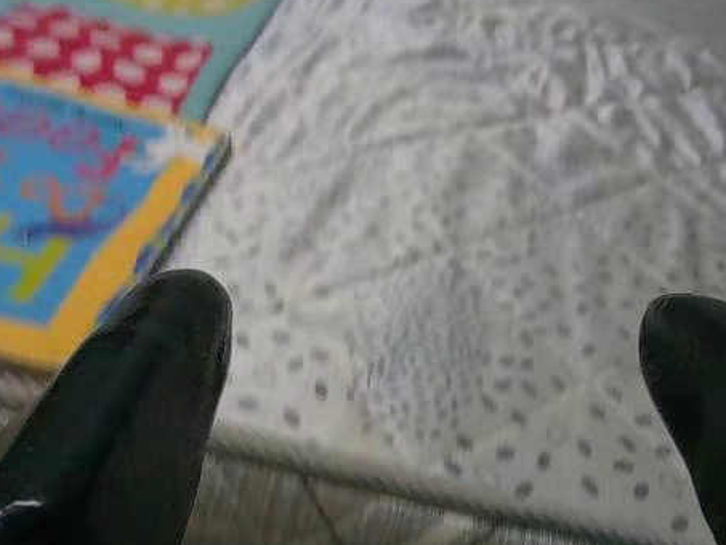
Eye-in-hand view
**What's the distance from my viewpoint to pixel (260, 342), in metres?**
0.281 metres

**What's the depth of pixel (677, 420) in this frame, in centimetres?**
9.0 centimetres

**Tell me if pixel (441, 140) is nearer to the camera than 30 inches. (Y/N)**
Y

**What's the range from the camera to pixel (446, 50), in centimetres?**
55.2 centimetres

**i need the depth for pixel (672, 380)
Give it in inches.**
3.6 inches

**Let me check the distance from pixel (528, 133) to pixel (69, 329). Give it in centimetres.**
34.0 centimetres

